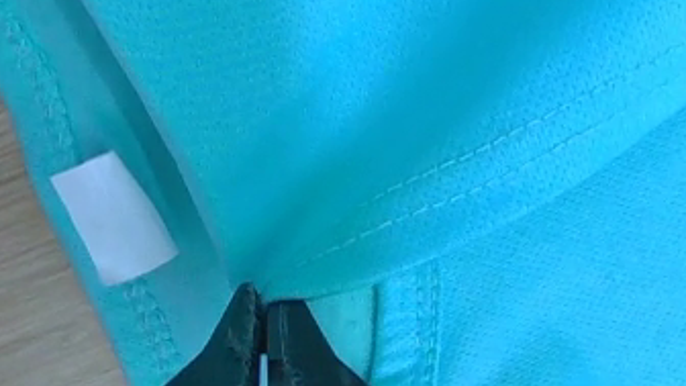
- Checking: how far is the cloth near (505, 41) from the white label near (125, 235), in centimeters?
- 8.5 cm
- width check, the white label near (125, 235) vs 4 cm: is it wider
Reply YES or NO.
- NO
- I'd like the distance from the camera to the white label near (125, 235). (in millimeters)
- 166 mm
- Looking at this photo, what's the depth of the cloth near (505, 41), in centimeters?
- 15.2 cm
